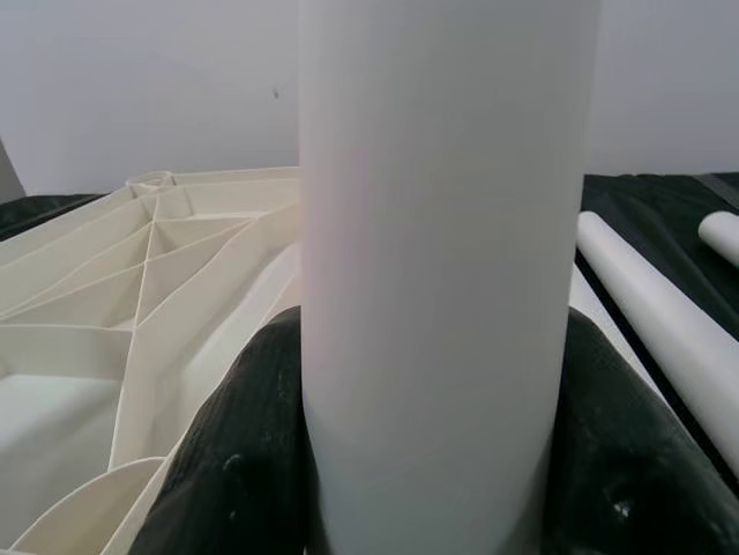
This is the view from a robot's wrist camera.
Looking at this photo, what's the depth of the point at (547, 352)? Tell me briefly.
6 centimeters, roughly.
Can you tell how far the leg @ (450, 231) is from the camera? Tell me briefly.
About 5 centimeters from the camera.
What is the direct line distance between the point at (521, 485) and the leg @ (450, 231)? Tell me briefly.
It comes to 3 centimeters.
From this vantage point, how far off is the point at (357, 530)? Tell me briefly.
The point at (357, 530) sits about 6 centimeters away.
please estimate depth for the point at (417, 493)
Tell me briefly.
6 centimeters, roughly.
